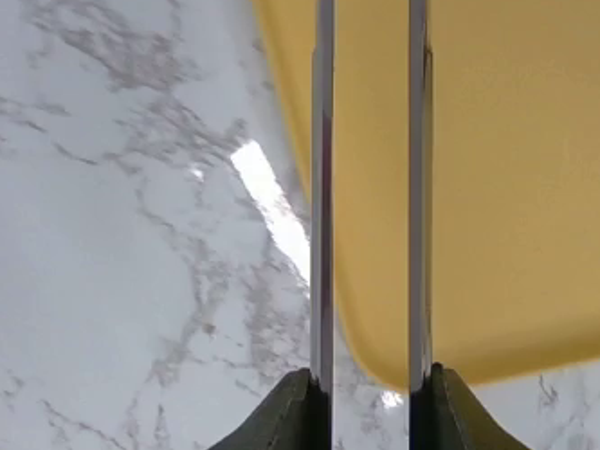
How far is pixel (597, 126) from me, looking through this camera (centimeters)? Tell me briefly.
Maybe 26.7 cm.
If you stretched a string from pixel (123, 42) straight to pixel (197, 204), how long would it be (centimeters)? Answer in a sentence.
That's roughly 6.6 cm.
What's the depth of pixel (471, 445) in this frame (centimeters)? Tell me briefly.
9.4 cm or so.
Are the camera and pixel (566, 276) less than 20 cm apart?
No.
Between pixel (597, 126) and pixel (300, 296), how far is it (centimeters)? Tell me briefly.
About 13.8 cm, straight-line.
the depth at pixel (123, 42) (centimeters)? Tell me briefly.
Maybe 28.0 cm.
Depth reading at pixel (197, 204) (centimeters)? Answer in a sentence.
Its depth is about 29.5 cm.
